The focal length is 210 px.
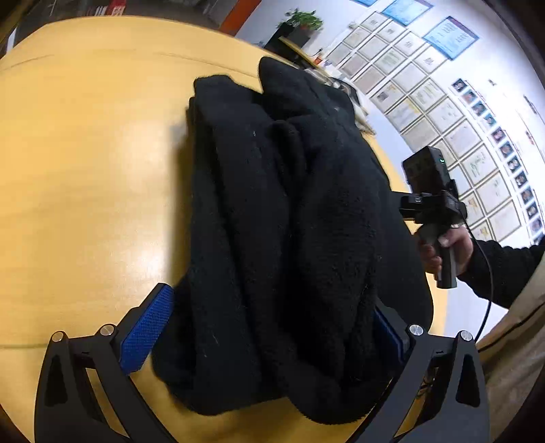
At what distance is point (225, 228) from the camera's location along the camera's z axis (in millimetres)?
115

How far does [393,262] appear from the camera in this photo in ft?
0.37

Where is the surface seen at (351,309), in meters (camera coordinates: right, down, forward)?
(0.038, 0.037, 0.082)

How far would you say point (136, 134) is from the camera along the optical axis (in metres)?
0.18

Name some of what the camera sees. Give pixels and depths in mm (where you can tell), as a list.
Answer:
- yellow wooden table [85,153]
- black fleece garment [290,205]: 118 mm
- potted plant [304,20]
- cable [491,275]

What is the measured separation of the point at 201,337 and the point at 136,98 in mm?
282

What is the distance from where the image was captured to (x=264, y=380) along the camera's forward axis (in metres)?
0.09

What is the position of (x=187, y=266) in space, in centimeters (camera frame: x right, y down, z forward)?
(-6.0, 3.3, 15.6)

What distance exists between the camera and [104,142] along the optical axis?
0.15m

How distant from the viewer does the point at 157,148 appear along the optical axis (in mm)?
189

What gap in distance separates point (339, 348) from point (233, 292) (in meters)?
0.06

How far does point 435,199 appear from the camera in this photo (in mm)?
168

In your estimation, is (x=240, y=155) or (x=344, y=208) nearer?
(x=344, y=208)

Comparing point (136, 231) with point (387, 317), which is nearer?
point (387, 317)

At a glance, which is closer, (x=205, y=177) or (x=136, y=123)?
(x=205, y=177)

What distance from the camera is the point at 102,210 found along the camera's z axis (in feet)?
0.43

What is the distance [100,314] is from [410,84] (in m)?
2.17

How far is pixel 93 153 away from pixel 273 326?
0.21 meters
